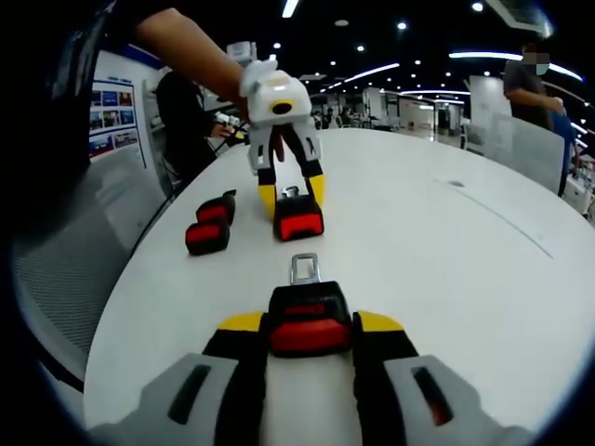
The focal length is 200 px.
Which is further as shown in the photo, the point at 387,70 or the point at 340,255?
the point at 387,70

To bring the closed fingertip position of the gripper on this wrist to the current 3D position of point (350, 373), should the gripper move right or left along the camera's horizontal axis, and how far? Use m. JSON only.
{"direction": "right", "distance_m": 0.023}

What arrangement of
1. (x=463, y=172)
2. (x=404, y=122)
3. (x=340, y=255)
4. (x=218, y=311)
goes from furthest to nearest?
(x=404, y=122), (x=463, y=172), (x=340, y=255), (x=218, y=311)

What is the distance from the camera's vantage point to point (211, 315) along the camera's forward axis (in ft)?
0.45

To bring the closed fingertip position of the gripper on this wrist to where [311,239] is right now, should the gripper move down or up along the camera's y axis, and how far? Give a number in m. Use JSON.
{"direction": "up", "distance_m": 0.050}

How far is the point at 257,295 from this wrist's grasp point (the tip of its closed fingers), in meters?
0.05

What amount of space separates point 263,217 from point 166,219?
221 millimetres

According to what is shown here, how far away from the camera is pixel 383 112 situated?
5.06m

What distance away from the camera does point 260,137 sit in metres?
0.23

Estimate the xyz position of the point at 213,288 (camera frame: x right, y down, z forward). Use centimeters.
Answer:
(-8.6, 5.6, 16.4)

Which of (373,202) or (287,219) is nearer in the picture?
(287,219)

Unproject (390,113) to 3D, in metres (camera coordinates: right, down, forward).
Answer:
(2.673, -3.586, 4.979)

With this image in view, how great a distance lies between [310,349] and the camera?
0.10 m

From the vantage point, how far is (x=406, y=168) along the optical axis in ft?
1.35

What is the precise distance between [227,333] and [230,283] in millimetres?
96

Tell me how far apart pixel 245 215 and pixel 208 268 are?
117 mm

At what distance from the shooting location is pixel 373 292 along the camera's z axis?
0.473 feet

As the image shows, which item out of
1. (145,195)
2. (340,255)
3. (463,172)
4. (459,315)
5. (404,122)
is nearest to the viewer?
(459,315)

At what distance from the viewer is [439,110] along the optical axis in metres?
4.03

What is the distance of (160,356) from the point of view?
0.325 feet

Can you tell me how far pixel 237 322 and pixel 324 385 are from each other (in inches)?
2.49

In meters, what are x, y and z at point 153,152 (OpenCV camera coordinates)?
(-1.898, -0.950, 1.793)

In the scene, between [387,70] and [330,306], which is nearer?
[330,306]

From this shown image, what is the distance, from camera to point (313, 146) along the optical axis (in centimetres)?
24.0

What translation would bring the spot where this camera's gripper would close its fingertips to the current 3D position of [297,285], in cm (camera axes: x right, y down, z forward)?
(-1.0, -2.3, 0.3)

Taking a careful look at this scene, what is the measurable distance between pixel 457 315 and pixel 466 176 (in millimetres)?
436

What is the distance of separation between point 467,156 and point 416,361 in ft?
2.91
